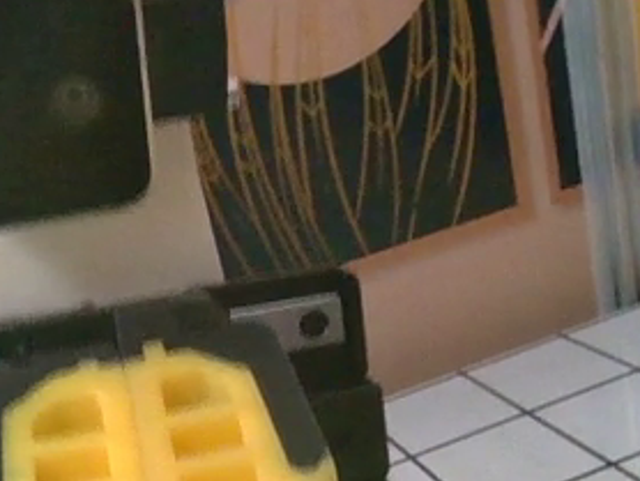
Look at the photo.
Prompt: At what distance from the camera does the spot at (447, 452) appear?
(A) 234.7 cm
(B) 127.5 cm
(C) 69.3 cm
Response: (C) 69.3 cm

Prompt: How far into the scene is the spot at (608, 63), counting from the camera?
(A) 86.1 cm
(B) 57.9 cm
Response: (A) 86.1 cm

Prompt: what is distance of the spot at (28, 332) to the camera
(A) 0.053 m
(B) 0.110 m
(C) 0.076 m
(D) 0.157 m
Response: (D) 0.157 m

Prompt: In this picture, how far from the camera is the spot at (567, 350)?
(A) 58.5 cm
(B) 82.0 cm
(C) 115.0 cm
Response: (B) 82.0 cm

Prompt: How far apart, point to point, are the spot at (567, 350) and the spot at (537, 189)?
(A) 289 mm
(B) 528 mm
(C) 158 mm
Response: (C) 158 mm

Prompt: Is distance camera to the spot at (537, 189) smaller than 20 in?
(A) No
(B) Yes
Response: (A) No

